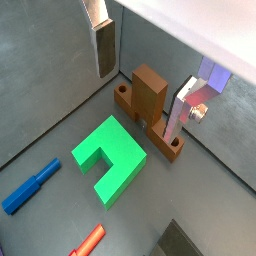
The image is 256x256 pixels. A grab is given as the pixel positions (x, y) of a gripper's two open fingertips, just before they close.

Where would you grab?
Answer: [[100, 170], [123, 210]]

